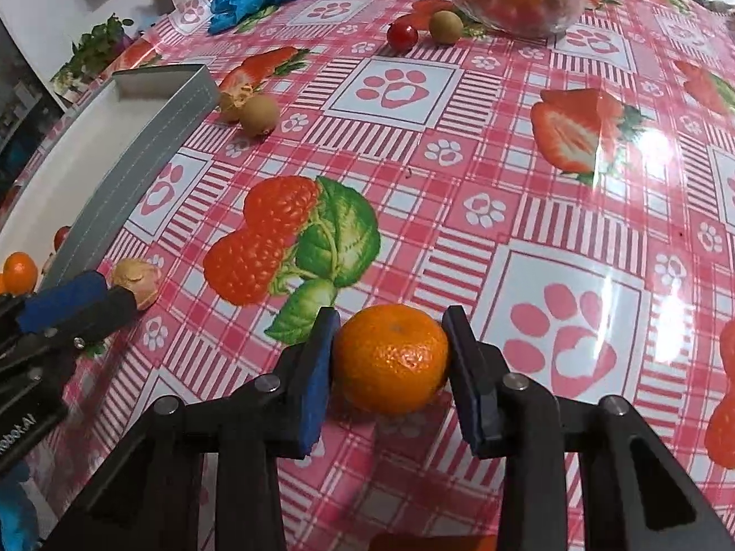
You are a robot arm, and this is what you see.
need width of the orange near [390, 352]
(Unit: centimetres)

Looks like 3.4 cm.

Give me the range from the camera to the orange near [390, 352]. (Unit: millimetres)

That's 92 mm.

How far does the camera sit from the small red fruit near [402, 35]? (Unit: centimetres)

Somewhere near 22.1 cm.

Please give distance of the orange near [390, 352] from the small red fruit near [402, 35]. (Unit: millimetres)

The distance is about 218 mm.

